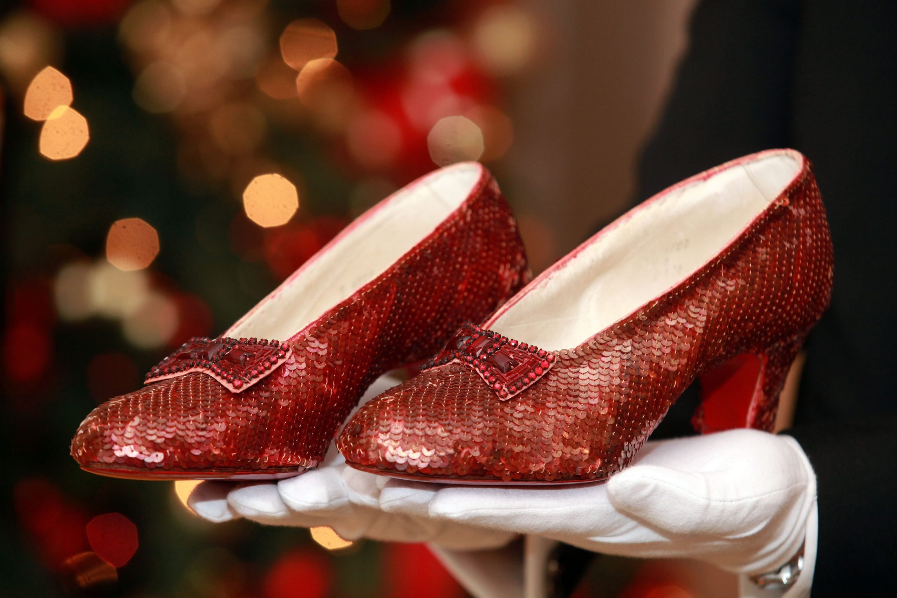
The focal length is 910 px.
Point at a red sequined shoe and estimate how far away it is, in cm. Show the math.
Pixel: (642, 350)
Edges: (362, 469), (825, 221)
Apparent span = sqrt((825 - 362)**2 + (469 - 221)**2) = 525 px
Actual span ~ 22.1 cm
Depth = focal length * actual span / apparent span = 910 * 22.1 / 525 = 38.3 cm
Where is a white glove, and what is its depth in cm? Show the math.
Pixel: (652, 501)
Edges: (383, 508), (814, 498)
Apparent span = sqrt((814 - 383)**2 + (508 - 498)**2) = 431 px
Actual span ~ 15.8 cm
Depth = focal length * actual span / apparent span = 910 * 15.8 / 431 = 33.4 cm
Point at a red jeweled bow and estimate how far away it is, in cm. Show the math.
Pixel: (223, 361)
Edges: (150, 370), (288, 356)
Apparent span = sqrt((288 - 150)**2 + (370 - 356)**2) = 139 px
Actual span ~ 5.4 cm
Depth = focal length * actual span / apparent span = 910 * 5.4 / 139 = 35.4 cm
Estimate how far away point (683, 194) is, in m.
0.43
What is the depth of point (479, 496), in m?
0.32
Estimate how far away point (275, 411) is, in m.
0.35
